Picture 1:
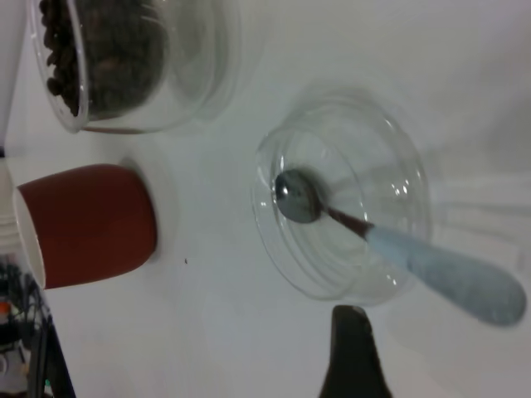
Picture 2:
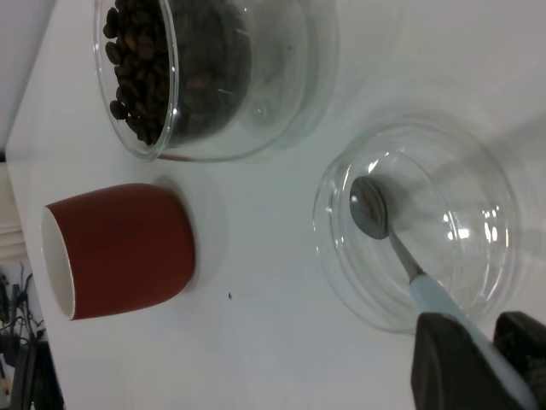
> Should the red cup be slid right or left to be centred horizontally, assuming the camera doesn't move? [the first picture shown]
right
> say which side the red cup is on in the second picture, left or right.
left
